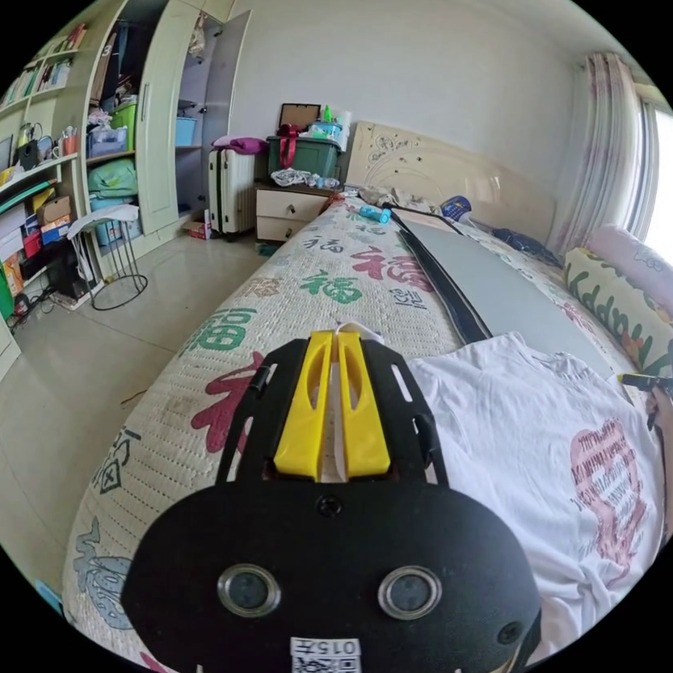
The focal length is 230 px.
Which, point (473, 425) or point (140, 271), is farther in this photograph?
point (140, 271)

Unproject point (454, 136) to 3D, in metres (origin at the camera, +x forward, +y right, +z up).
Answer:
(1.770, 1.385, 2.306)

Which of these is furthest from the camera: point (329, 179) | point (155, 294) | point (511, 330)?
point (329, 179)

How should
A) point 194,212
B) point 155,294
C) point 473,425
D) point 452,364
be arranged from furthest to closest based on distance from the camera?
point 194,212 → point 155,294 → point 452,364 → point 473,425

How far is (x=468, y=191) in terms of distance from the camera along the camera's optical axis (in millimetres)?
2062

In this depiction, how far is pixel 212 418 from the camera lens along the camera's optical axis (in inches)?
9.77

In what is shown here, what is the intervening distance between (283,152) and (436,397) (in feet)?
8.15

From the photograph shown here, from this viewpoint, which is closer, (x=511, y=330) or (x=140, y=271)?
(x=511, y=330)

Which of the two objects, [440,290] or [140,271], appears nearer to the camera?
[440,290]

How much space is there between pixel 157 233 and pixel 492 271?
3.24 metres

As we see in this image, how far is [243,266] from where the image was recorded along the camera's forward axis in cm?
198.3

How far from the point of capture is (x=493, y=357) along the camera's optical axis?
39.9 cm

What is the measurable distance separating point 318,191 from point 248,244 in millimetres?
1061

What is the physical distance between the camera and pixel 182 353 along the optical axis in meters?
0.34

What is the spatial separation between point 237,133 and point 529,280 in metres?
3.27

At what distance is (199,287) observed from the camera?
5.450 ft

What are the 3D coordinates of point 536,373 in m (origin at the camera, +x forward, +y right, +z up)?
(0.379, 0.437, -0.087)

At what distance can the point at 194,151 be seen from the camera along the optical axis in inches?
80.78

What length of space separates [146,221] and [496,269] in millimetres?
3201

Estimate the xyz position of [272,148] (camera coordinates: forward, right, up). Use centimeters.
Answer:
(176.2, -65.4, 190.4)

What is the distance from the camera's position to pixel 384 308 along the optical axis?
0.51m

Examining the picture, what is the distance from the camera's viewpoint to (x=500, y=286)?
747 millimetres

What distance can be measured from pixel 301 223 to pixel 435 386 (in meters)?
2.02
